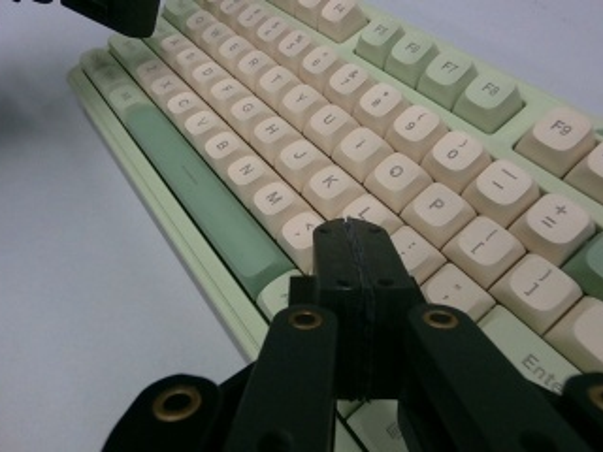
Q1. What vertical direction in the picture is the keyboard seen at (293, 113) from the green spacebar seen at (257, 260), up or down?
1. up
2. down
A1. 1

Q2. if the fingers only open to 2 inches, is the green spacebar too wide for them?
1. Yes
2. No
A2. 2

